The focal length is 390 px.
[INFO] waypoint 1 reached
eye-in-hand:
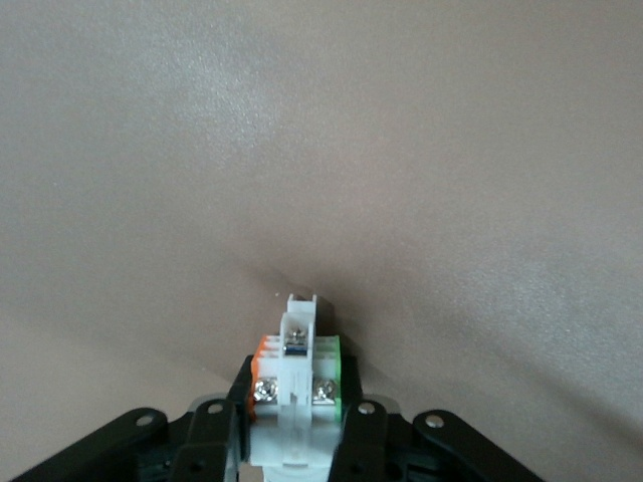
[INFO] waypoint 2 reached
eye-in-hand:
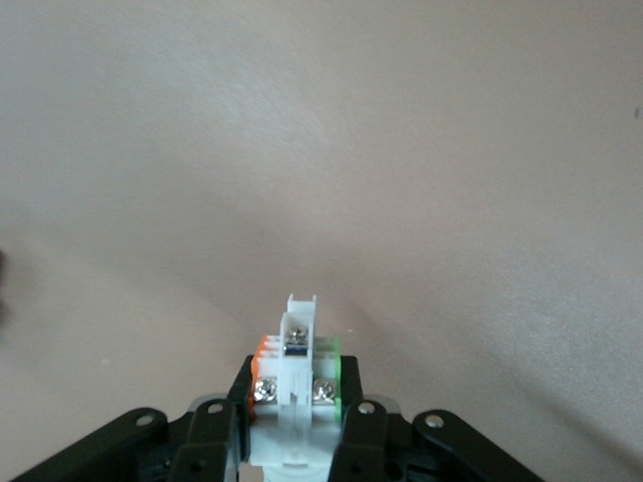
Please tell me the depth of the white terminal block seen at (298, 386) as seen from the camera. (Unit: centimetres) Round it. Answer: Looks like 13 centimeters.
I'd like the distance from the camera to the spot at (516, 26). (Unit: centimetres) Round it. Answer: The camera is 18 centimeters from the spot at (516, 26).
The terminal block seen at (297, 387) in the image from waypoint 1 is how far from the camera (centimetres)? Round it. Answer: Its depth is about 13 centimeters.
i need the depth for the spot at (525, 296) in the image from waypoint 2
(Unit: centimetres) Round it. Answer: Its depth is about 20 centimeters.
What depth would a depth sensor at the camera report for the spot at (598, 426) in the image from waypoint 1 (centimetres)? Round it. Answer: I'd say 15 centimeters.
